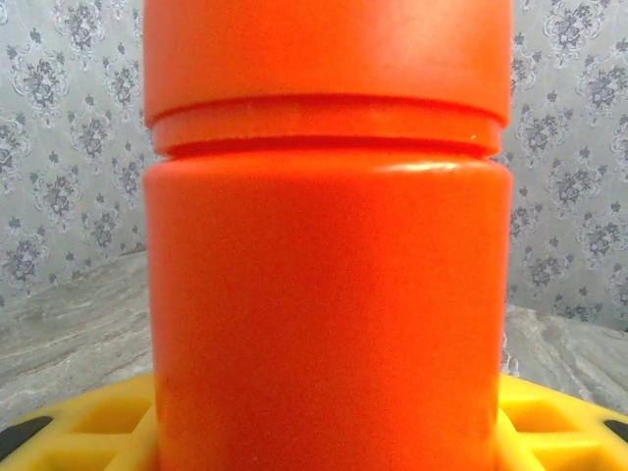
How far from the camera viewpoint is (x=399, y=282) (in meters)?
0.045

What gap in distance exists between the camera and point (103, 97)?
503mm

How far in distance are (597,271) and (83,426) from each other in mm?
653

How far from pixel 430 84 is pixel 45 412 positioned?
77mm

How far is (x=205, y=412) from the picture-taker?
5.0 cm

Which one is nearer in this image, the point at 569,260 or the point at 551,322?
the point at 551,322

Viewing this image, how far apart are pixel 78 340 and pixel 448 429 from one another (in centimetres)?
41.8

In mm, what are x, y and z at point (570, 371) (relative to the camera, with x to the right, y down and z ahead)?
(270, 145, 409)

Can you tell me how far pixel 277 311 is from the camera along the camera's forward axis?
46 millimetres

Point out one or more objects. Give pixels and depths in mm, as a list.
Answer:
- bottle [329,294]: 45 mm

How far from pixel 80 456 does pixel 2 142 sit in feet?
1.552

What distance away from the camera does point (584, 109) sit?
49.5 cm

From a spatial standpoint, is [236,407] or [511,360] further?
[511,360]

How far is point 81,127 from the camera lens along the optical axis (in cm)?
48.2

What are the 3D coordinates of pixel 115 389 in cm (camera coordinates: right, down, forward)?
(-3.8, 2.9, 7.1)

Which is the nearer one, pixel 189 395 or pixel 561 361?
pixel 189 395

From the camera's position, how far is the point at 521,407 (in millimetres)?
68

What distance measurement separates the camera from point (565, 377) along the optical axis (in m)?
0.397
